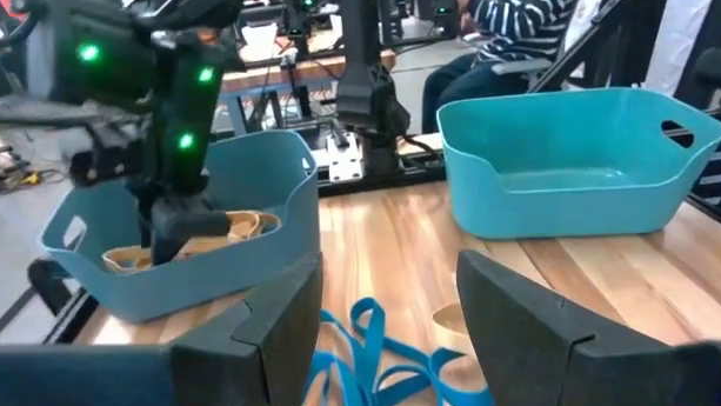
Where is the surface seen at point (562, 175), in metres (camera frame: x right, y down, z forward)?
(0.293, -0.039, 0.549)

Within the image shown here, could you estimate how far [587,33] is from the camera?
50.3cm

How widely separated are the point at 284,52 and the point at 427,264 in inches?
58.32

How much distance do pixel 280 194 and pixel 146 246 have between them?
8.14 inches

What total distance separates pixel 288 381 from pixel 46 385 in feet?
0.141

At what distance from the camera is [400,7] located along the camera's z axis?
224.8cm

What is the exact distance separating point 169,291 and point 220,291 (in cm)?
5.0

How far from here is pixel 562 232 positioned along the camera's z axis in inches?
16.90

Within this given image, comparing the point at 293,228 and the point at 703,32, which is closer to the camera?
the point at 293,228

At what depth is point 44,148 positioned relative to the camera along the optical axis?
12.121 feet

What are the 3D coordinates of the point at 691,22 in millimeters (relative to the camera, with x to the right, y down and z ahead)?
(1842, -1003, 2108)

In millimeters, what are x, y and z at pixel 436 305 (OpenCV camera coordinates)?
(76, 102, 381)

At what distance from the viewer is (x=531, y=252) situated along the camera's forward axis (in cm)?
43.0

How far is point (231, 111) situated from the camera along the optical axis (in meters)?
1.548

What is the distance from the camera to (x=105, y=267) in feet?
1.323

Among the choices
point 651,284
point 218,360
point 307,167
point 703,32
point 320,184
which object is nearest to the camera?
point 218,360

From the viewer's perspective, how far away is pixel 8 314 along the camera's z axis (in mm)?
1769

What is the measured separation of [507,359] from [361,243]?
40.7 cm

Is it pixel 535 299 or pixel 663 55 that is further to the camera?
pixel 663 55

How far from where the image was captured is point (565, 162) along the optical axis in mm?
553

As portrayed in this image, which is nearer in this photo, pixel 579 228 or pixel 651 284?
pixel 651 284

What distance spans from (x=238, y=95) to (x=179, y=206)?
4.416 ft

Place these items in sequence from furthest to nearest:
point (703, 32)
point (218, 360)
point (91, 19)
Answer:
1. point (703, 32)
2. point (91, 19)
3. point (218, 360)
